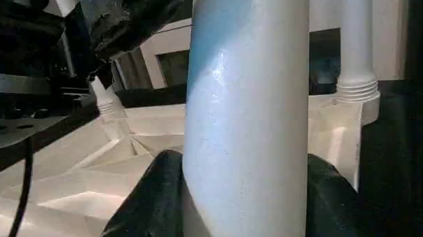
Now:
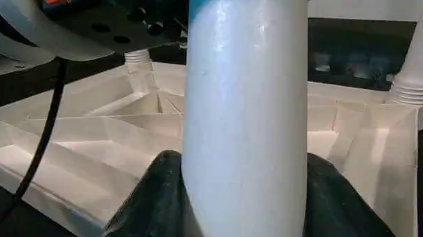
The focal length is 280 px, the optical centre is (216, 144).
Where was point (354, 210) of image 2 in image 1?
on the gripper
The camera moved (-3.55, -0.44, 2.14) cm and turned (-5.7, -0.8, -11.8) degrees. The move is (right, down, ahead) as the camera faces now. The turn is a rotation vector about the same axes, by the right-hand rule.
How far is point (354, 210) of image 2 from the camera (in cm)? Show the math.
Same point in image 1: it moves with the camera, so can't triangulate
Depth ≈ 6.9 cm
